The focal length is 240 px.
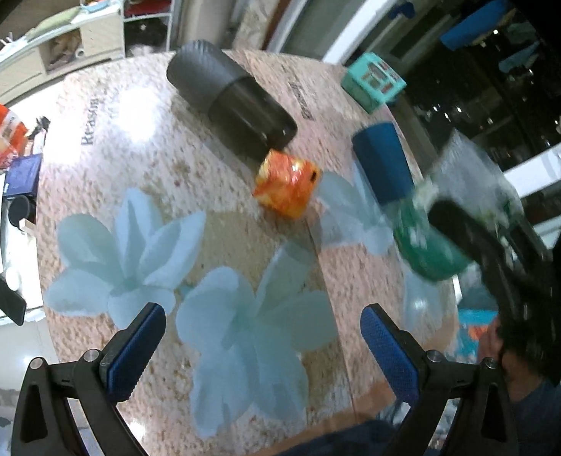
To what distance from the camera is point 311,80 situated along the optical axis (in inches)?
15.07

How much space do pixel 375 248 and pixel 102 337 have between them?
1.191 ft

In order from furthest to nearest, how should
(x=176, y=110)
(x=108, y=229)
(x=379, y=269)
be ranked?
(x=379, y=269), (x=176, y=110), (x=108, y=229)

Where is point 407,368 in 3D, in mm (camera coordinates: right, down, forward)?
(47, 50, 64)

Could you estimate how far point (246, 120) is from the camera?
0.747 feet

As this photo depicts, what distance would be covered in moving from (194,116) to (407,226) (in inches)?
11.04

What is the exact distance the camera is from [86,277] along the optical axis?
0.17 meters

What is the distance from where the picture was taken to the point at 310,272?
273 mm

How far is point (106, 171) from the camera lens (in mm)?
210

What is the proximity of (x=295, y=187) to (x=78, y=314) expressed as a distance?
0.855 ft

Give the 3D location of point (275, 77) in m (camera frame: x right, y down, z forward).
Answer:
(-0.004, -0.262, 0.349)

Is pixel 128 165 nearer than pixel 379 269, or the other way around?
pixel 128 165

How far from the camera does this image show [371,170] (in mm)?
336

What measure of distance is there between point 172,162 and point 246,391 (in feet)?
0.89

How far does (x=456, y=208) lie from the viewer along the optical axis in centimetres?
9.7

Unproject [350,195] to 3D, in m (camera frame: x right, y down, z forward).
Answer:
(0.102, -0.047, 0.330)

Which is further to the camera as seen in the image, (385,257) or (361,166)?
(361,166)

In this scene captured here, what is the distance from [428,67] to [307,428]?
300.1 cm

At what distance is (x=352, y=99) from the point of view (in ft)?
1.36

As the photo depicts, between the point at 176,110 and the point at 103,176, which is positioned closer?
the point at 103,176

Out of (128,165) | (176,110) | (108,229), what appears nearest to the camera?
(108,229)

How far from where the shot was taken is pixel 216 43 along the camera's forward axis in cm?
124.5

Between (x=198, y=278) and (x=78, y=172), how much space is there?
0.20m
